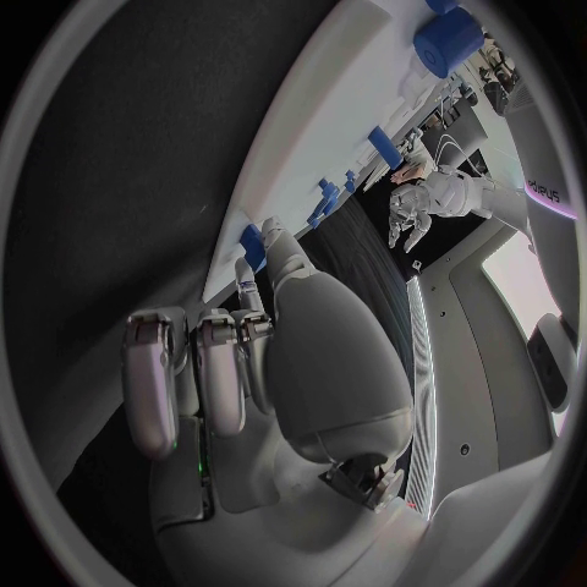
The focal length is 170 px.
Is the spot at (147, 251) farther from the camera than the spot at (234, 256)? (yes/no) no
Kindly provide the distance between the spot at (234, 256) and the spot at (429, 241). (in metres) 3.32 m
distance from camera to the spot at (410, 264)? (in metres) 2.50 m
Between the spot at (429, 241) and the spot at (437, 310), what's closest to the camera? the spot at (437, 310)
What's the distance to the spot at (164, 290) from the camera position? (in metres) 0.10 m
How far into the scene is the spot at (400, 264), counting from the camera? (in metres) 2.58 m
How far is the spot at (400, 264) away from the spot at (437, 310)? (in metres) 1.04 m
